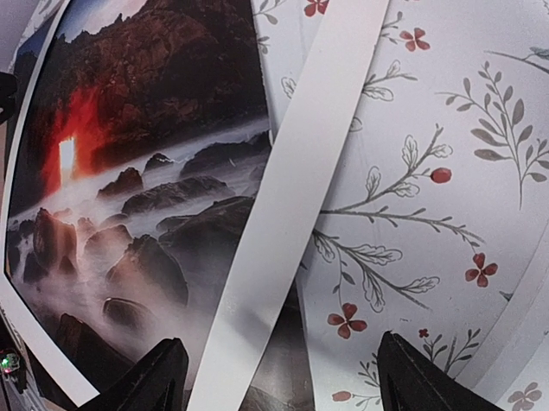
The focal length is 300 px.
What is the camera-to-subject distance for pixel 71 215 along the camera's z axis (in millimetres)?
161

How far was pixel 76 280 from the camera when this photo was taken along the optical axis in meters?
0.159

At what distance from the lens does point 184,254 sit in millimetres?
127

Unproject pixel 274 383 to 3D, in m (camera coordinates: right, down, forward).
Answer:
(0.000, 0.078, 0.114)

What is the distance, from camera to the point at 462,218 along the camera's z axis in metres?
0.090

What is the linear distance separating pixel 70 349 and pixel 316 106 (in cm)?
23.2

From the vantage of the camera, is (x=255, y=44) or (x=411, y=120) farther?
(x=255, y=44)

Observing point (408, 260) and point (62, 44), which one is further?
point (62, 44)

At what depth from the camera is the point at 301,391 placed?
0.110 meters

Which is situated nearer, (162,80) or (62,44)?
(162,80)

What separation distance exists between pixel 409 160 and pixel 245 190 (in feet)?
0.210

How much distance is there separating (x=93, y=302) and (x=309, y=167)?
15.1 centimetres

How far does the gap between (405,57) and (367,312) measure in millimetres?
99

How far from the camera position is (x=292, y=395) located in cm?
11.1

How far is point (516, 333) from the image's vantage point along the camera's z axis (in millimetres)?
80

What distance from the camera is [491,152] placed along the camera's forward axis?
0.283ft

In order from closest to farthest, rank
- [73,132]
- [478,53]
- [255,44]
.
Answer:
[478,53]
[255,44]
[73,132]

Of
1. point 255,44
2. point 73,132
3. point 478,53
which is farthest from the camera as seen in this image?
point 73,132

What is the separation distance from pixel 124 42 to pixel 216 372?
19.4 cm

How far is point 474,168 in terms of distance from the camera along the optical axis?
0.089m

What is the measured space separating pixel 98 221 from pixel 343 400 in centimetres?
15.6

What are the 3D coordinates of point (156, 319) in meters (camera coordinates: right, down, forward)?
(-0.060, 0.058, 0.133)

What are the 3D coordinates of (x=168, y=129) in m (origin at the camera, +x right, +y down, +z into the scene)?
(-0.051, -0.036, 0.132)
